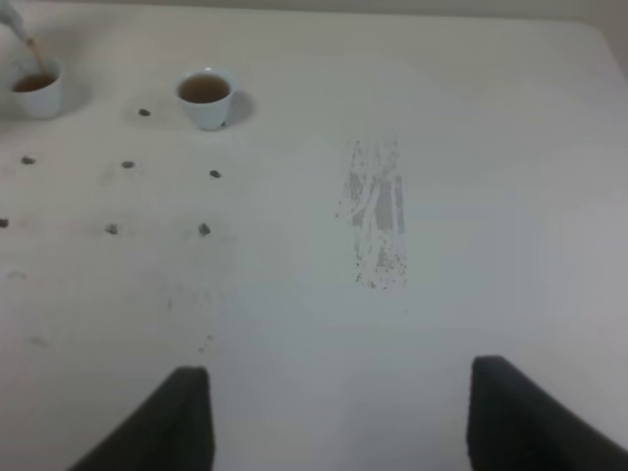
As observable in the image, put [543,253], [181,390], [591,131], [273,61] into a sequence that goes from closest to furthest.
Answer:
[181,390] < [543,253] < [591,131] < [273,61]

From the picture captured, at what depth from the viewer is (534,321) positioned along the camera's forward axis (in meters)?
0.429

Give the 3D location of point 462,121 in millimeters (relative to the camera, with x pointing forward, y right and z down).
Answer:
(572, 145, -114)

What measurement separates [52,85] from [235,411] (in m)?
0.338

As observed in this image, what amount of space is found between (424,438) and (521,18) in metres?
0.534

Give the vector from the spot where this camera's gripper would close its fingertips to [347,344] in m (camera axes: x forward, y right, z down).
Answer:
(0.293, 0.020, 0.043)

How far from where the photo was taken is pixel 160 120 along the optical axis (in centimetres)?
56.3

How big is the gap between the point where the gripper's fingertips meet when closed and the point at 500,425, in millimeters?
33

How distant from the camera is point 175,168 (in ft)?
1.711

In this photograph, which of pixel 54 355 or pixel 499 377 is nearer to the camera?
pixel 499 377

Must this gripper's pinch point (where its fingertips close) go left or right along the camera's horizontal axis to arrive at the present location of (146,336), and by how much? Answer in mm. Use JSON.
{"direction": "left", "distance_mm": 120}

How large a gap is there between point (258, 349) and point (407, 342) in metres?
0.104

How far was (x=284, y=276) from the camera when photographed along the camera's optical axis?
449 millimetres

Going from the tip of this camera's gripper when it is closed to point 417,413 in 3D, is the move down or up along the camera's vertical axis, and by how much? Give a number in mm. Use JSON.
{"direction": "down", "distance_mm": 81}

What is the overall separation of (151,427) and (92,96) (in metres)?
0.552

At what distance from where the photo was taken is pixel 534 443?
87mm

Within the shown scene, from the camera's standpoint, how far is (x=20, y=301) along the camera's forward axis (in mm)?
429

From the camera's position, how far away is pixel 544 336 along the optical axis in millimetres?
421

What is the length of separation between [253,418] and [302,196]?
0.198 meters

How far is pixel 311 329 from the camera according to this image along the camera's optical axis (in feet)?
1.378

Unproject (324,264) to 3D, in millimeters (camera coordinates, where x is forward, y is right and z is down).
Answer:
(457, 10, 19)

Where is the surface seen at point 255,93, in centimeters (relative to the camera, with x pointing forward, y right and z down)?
(59.3, -5.6, -14.6)

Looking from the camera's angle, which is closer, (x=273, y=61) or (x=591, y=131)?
(x=591, y=131)

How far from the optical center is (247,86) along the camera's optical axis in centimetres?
60.0

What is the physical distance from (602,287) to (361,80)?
1.007ft

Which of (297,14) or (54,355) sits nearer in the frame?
(54,355)

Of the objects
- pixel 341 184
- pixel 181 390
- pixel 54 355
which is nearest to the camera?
pixel 181 390
